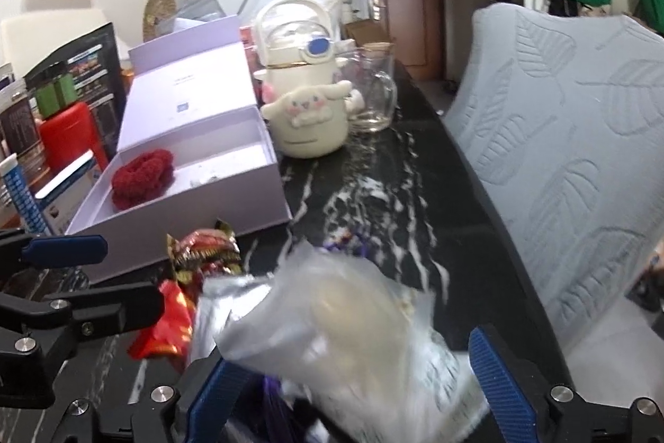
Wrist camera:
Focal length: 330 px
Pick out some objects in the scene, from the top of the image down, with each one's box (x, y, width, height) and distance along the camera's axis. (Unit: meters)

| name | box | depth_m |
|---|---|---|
| lavender gift box | [67, 16, 224, 267] | 0.419 |
| clear glass mug | [338, 43, 60, 90] | 0.375 |
| dark red scrunchie | [112, 149, 62, 61] | 0.309 |

